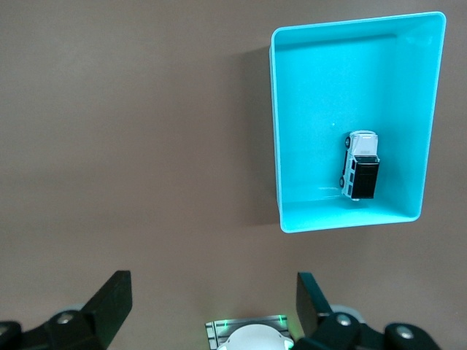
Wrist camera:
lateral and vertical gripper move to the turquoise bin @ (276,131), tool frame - right 76mm and up 96mm
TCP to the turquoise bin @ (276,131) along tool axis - 279mm
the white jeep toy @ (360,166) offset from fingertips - right 237mm, up 37mm and forward 344mm
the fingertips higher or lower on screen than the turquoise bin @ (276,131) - lower
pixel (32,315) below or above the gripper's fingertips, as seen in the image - below
